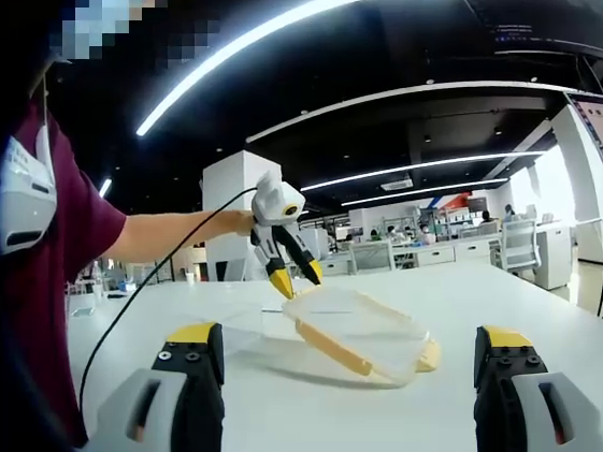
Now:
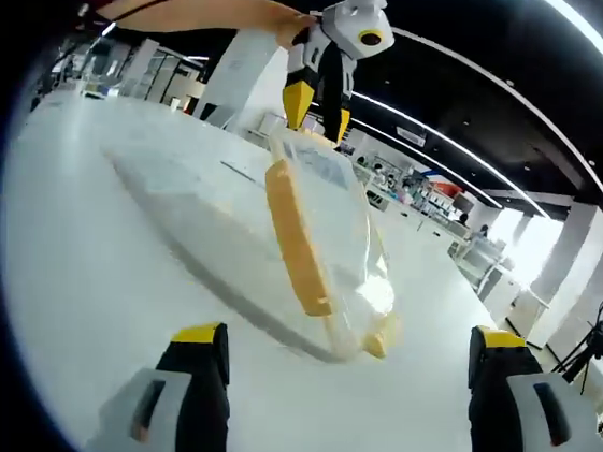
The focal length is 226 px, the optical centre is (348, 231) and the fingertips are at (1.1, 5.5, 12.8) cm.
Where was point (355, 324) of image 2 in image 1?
[399, 363]
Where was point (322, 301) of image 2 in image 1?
[364, 363]
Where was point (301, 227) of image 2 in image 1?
[332, 341]
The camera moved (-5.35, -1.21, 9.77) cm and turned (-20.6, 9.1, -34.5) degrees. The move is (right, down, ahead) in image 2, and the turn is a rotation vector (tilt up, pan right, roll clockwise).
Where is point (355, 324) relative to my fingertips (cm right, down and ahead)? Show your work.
Match in image 1: (399, 363)
Lens distortion: too large to triangulate
Depth by eye ≈ 16.4 cm
Right of the camera ≈ 0.5 cm
Down from the camera ≈ 7.2 cm
Offset = (right, down, depth) − fingertips = (0.5, 7.2, 16.4) − (1.1, 5.5, 12.8) = (-0.6, 1.7, 3.6) cm
Between the fingers? no
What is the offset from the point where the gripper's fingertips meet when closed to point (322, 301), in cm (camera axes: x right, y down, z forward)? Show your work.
Match in image 1: (364, 363)
Lens distortion: too large to triangulate
Depth by eye ≈ 14.5 cm
Right of the camera = (x − centre x) × depth ÷ focal length = (322 − 348) × 14.5 ÷ 226 = -1.7 cm
Down from the camera = (y − centre y) × depth ÷ focal length = (301 − 231) × 14.5 ÷ 226 = 4.5 cm
Offset = (right, down, depth) − fingertips = (-1.7, 4.5, 14.5) − (1.1, 5.5, 12.8) = (-2.8, -1.0, 1.7) cm
Between the fingers? no
